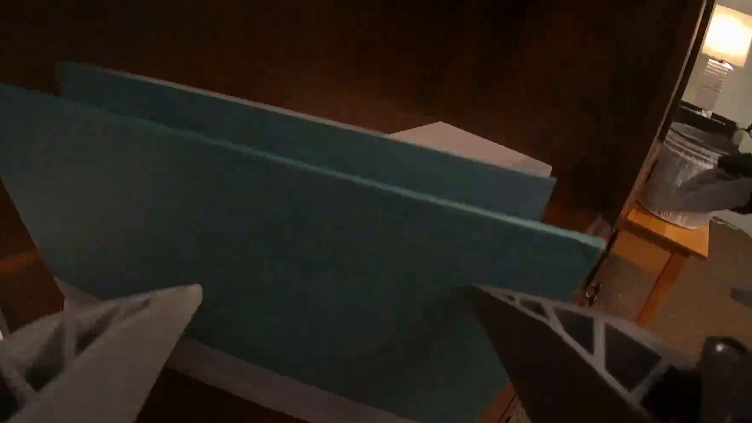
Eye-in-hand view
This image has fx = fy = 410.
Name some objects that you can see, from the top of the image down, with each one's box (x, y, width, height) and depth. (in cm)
- white book: [390, 122, 161, 55]; 62.8 cm
- metal bucket: [638, 123, 100, 106]; 111.2 cm
- wooden side table: [611, 203, 98, 123]; 114.1 cm

